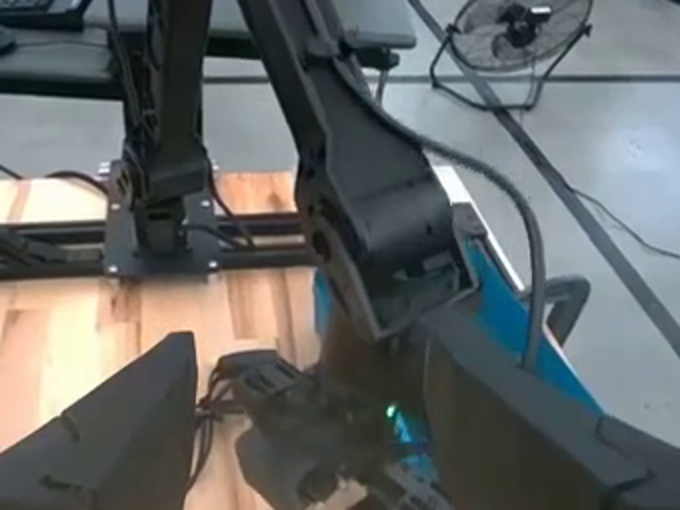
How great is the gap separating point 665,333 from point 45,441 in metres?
2.222

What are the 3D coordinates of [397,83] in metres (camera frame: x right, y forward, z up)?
(0.255, 3.075, 0.803)

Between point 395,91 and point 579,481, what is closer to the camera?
point 579,481

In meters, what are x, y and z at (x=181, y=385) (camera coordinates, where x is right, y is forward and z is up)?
(-0.021, 0.082, -0.017)

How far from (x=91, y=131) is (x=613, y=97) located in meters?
2.375

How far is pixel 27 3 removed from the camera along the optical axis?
951mm

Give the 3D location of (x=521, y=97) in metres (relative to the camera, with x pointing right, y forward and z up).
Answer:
(0.816, 3.092, 0.726)

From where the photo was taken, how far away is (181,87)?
53.8 centimetres

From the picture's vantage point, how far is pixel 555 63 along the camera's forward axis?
3.207 metres

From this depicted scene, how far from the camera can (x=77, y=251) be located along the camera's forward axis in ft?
2.272

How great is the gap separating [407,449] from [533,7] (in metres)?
2.743

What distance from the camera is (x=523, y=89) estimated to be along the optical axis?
3165 mm

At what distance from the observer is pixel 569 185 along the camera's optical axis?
259.6cm

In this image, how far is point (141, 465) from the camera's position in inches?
2.54

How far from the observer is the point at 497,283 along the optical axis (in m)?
0.691

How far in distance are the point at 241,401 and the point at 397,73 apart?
2.885 m

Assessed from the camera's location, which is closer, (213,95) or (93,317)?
(93,317)

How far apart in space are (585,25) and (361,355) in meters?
2.889

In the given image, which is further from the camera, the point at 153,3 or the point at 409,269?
the point at 153,3

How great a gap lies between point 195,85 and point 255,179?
0.310 metres

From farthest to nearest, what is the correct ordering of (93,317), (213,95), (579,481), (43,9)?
(213,95) → (43,9) → (93,317) → (579,481)

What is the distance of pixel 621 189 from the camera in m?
2.615

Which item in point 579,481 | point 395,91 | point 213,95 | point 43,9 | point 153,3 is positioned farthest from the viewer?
point 395,91
